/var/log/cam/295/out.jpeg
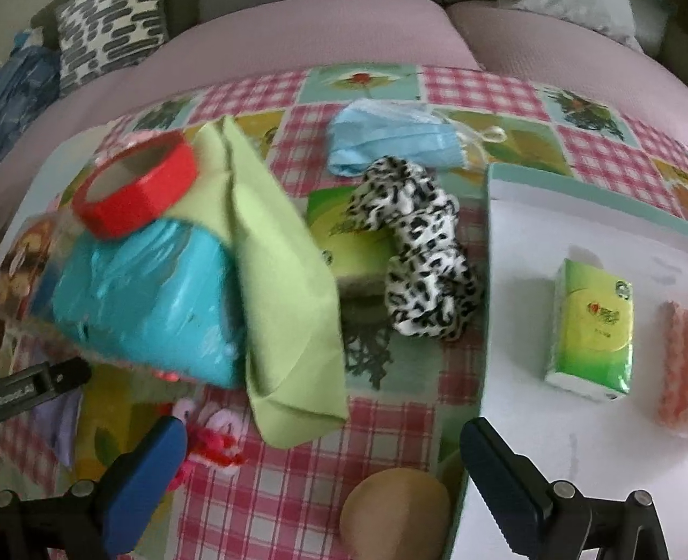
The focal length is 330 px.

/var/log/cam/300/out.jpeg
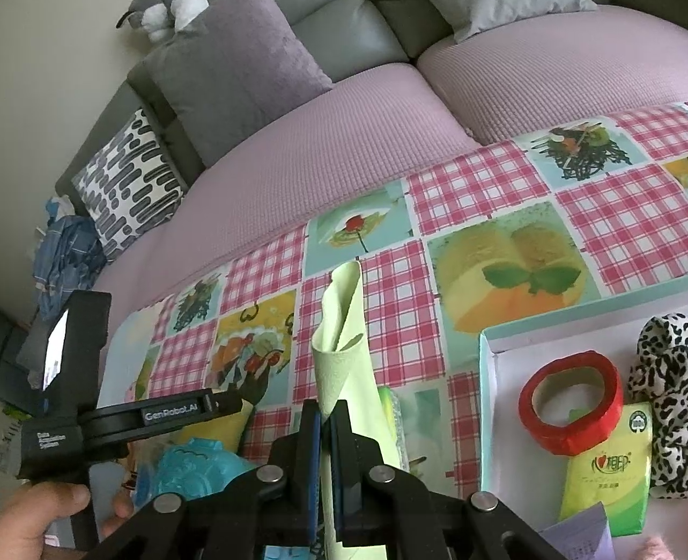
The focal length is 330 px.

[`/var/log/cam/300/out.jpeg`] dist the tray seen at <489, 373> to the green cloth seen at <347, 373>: 100 mm
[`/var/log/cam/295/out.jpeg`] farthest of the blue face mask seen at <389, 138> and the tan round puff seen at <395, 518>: the blue face mask
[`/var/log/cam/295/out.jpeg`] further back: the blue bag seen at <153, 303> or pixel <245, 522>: pixel <245, 522>
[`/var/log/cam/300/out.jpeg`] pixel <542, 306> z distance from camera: 186 mm
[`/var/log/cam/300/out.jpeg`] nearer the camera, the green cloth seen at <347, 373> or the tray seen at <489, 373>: the green cloth
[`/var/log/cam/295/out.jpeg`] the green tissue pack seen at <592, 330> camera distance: 123 mm
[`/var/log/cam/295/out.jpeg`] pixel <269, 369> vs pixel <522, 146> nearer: pixel <269, 369>
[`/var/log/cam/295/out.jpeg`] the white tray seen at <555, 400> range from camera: 132 mm
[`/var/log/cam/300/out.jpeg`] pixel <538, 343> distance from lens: 167 mm
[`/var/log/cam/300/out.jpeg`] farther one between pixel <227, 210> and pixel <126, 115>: pixel <126, 115>
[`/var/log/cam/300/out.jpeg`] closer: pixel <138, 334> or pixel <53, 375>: pixel <53, 375>
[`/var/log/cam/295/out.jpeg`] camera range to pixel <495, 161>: 219 mm
